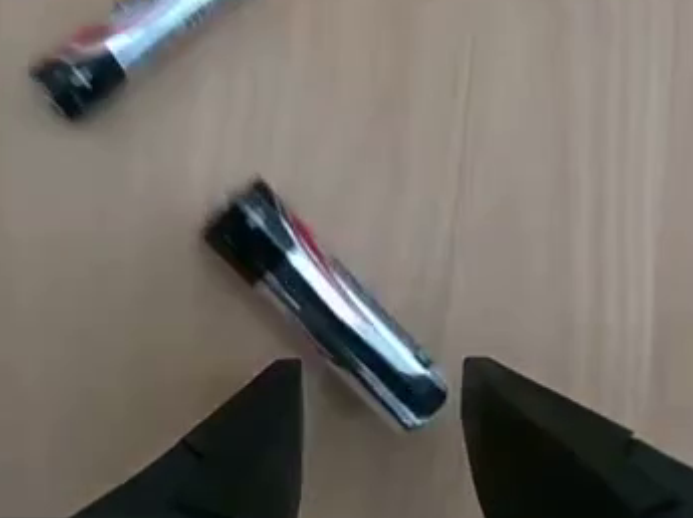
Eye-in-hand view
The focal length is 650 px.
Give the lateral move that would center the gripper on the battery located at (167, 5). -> Left: 3.8 centimeters.
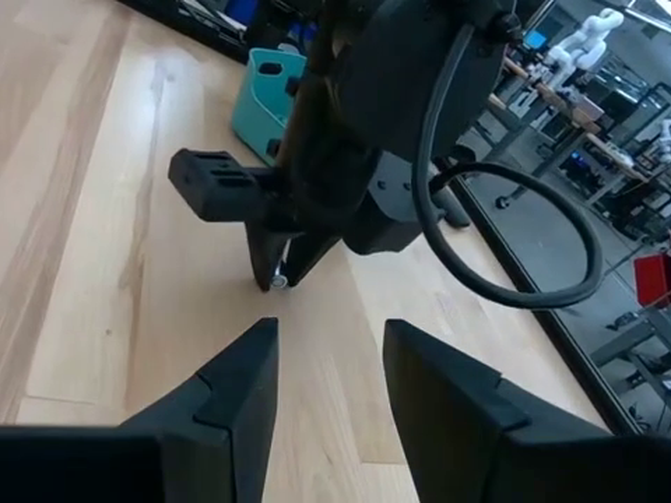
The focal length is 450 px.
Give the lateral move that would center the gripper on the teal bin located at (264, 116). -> Left: 3.8 centimeters.
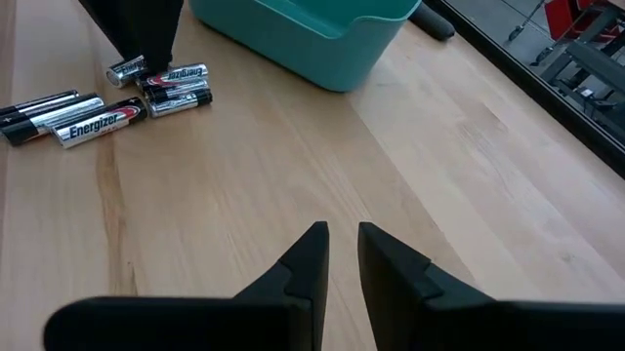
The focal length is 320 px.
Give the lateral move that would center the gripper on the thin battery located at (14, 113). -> Left: 17.3 centimeters.
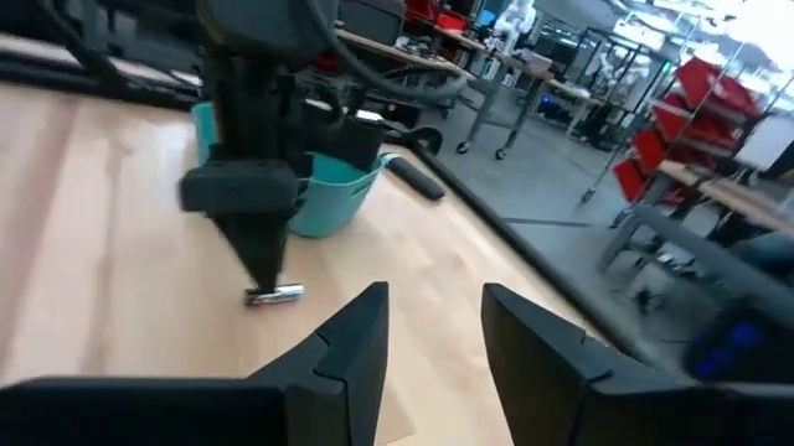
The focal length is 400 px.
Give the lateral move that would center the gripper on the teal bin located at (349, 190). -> Left: 6.5 centimeters.
